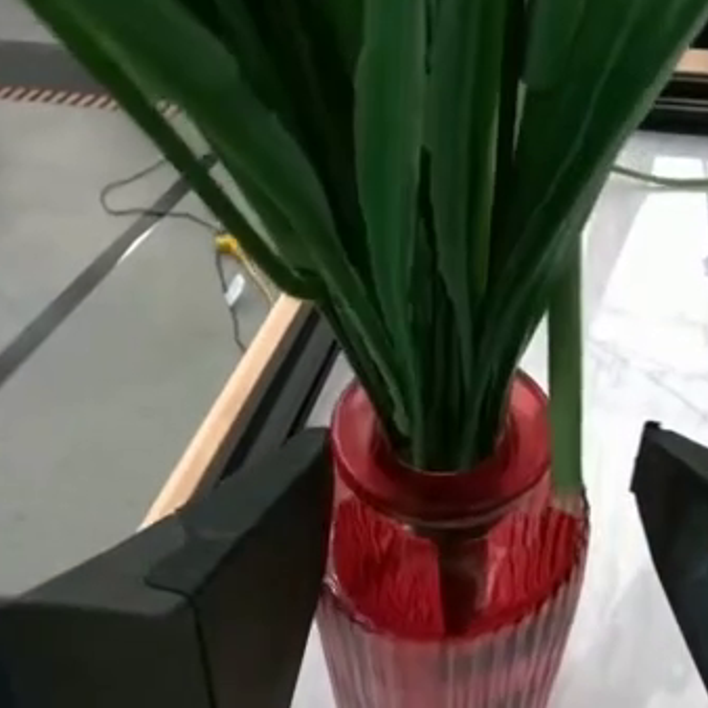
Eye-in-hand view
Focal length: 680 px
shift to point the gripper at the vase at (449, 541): left 0.7 cm, down 0.5 cm
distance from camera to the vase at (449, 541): 9.7 cm
